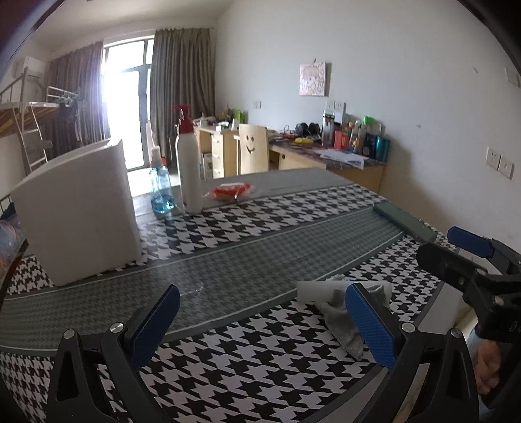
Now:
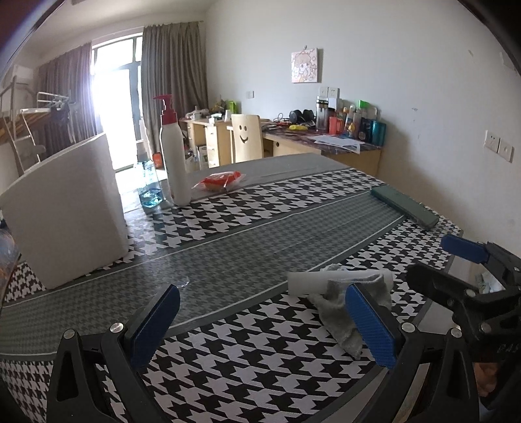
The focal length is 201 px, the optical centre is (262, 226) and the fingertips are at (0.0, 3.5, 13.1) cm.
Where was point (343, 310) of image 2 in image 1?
[347, 315]
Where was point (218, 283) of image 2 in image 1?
[232, 289]
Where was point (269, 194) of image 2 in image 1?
[277, 206]
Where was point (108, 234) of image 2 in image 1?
[123, 237]
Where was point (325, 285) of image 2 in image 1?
[331, 294]
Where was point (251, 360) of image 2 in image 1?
[263, 359]
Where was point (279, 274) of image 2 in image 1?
[288, 283]
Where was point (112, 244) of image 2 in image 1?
[125, 247]
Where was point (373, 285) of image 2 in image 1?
[374, 294]
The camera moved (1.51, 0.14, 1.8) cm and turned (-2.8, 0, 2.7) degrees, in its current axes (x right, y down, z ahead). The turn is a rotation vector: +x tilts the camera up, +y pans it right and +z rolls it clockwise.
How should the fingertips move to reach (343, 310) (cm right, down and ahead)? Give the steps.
Match in image 1: (347, 315)
Lens distortion: too large to triangulate
Estimated depth ≈ 14.7 cm
Right of the camera ≈ 6.8 cm
Down from the camera ≈ 7.0 cm
From the fingertips = (right, down, depth) - fingertips = (6.8, 7.0, 14.7) - (0.0, 3.5, 13.1) = (6.8, 3.5, 1.6) cm
Between the fingers? no
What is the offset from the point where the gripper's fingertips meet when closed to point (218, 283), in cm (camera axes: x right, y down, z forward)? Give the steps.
Match in image 1: (232, 289)
Lens distortion: small
Without the rotation = (232, 289) rotated by (2.8, 0, -2.7) degrees = (235, 280)
Shift in x = 235 - 218 = 17 px
Pixels from centre = 235 - 262 = -27 px
Depth = (focal length · move right - pixels from centre · move ahead) / shift = (201 · 1.51 - (-27) · 1.8) / 17 = (303.51 - (-48.6)) / 17 = 352.11 / 17 = 20.7 cm
Right of the camera ≈ -4.7 cm
Down from the camera ≈ 6.2 cm
From the fingertips = (right, down, depth) - fingertips = (-4.7, 6.2, 20.7) - (0.0, 3.5, 13.1) = (-4.7, 2.7, 7.6) cm
Between the fingers? no
